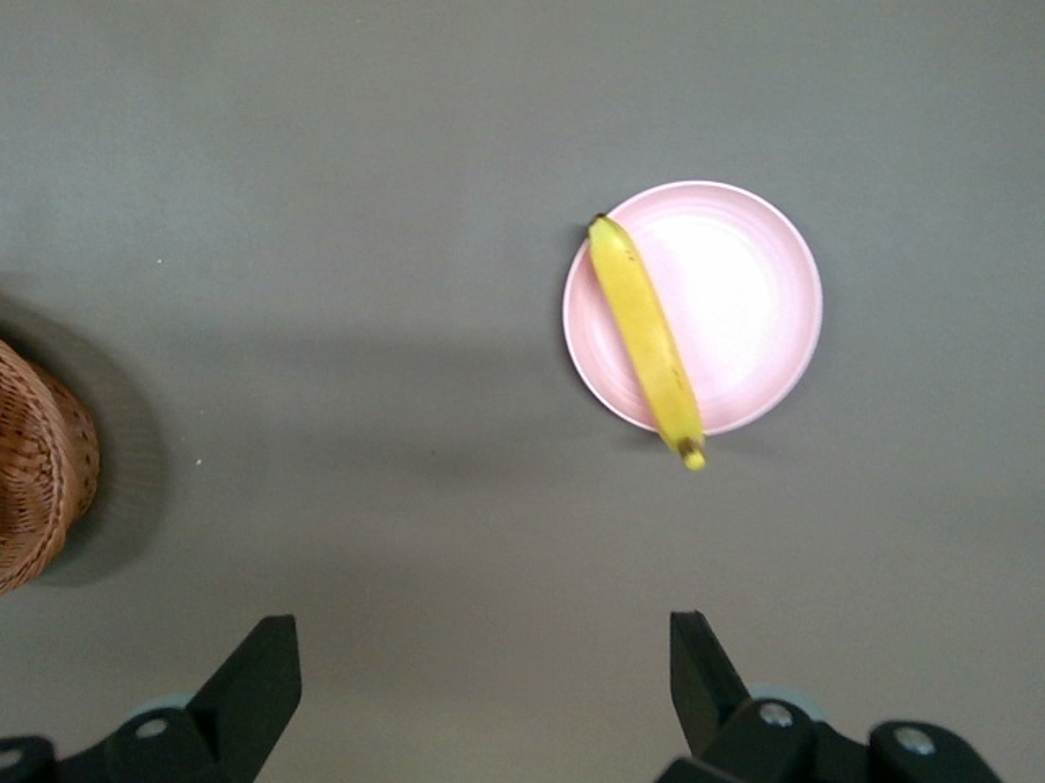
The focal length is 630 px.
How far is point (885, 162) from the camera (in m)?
0.485
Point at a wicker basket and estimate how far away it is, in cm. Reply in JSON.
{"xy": [49, 439], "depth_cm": 50.0}
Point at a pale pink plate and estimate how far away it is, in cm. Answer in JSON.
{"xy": [730, 268], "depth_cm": 50.3}
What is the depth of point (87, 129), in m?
0.530
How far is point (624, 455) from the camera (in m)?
0.540
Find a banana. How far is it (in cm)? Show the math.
Location: (618, 265)
Edges: (599, 216), (700, 469)
Size in the image = sqrt((700 - 599)^2 + (469 - 216)^2) = 272 px
Real size: about 19.6 cm
Distance = focal length * real size / size in the image = 630 * 19.6 / 272 = 45.4 cm
